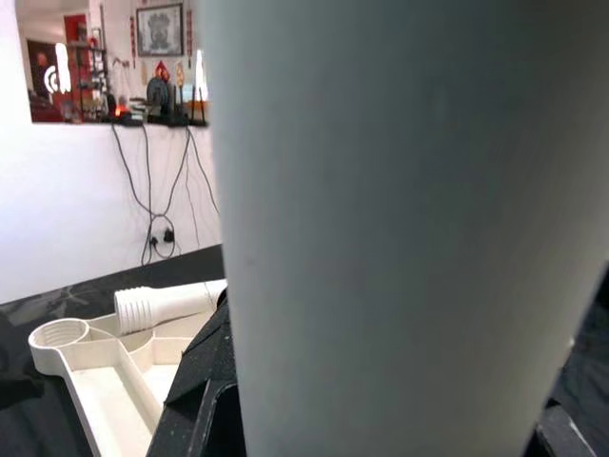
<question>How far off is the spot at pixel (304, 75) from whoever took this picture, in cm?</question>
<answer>4.4 centimeters</answer>
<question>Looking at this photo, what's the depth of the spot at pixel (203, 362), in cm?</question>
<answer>7.3 centimeters</answer>
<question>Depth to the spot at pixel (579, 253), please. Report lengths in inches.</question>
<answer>1.9 inches</answer>
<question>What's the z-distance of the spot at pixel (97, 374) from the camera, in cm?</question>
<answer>38.2 centimeters</answer>
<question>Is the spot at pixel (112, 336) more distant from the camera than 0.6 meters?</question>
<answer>no</answer>
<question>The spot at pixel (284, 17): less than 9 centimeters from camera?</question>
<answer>yes</answer>
